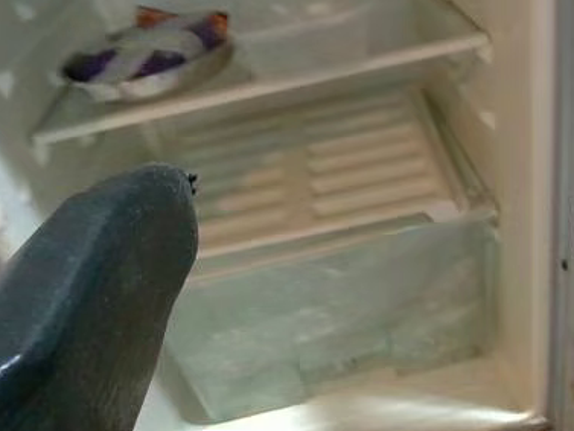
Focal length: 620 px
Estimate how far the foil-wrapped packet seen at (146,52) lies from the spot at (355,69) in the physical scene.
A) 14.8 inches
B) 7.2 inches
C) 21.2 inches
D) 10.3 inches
B
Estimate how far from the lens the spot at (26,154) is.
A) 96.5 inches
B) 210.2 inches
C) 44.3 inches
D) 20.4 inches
D
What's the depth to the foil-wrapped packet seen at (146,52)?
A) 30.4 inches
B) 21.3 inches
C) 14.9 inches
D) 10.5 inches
B
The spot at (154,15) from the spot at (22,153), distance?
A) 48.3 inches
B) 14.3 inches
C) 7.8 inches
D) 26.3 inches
C
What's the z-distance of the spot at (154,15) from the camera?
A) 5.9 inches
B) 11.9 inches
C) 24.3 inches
C
